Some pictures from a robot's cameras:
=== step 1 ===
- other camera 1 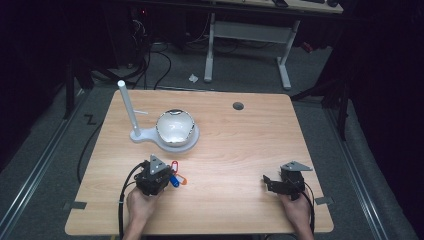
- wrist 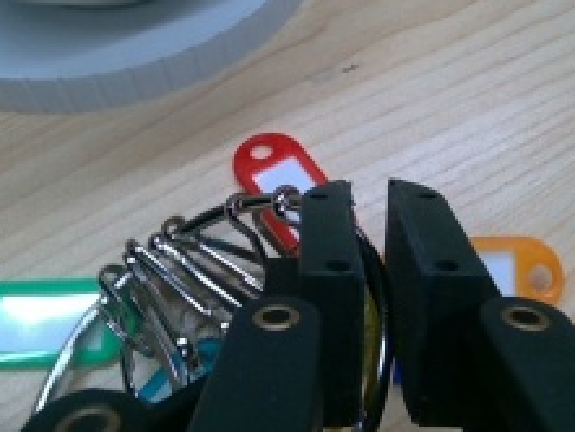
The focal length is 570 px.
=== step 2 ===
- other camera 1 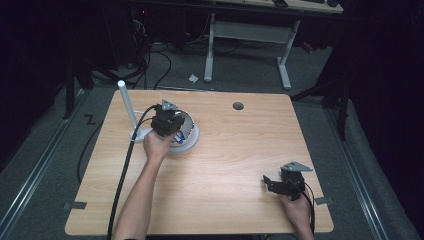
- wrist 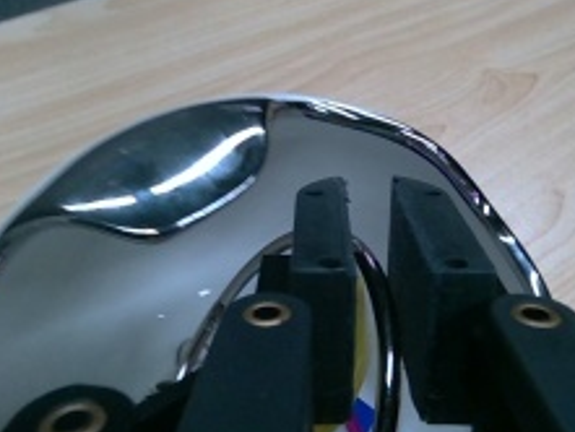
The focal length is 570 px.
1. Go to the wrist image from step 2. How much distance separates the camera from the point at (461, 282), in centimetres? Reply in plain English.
The z-distance from the camera to the point at (461, 282) is 7.5 centimeters.
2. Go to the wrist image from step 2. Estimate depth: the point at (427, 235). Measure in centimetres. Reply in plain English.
From the lens, the point at (427, 235) is about 8.5 centimeters away.
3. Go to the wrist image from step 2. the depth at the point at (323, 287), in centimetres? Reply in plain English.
Along the camera's viewing axis, the point at (323, 287) is 7.8 centimeters out.
